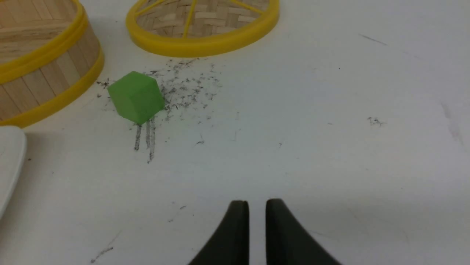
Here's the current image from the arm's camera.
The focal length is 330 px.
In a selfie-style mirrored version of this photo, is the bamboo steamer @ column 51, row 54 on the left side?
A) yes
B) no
B

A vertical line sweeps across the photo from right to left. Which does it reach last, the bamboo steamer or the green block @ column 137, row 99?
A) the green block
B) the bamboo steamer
B

